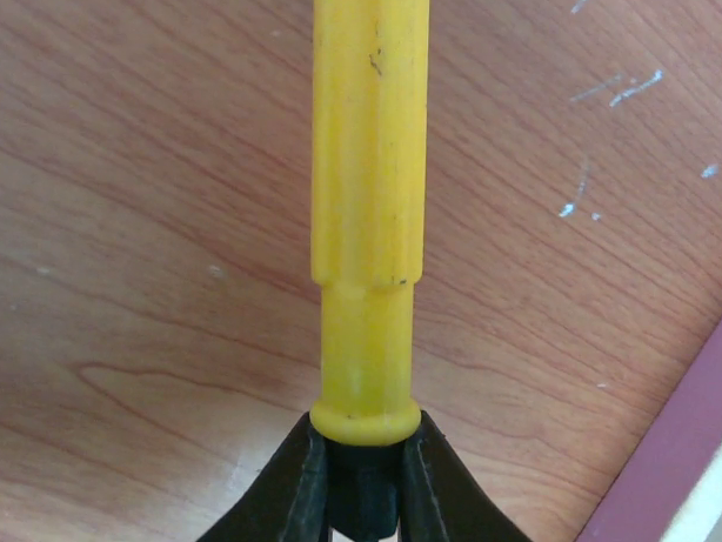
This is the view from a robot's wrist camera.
The z-distance from the camera to the point at x=697, y=121 is 0.139 m.
In camera coordinates, the point at x=13, y=298 has a depth of 0.092 m.
The point at x=306, y=494 lies at roughly 0.064 m from the camera.
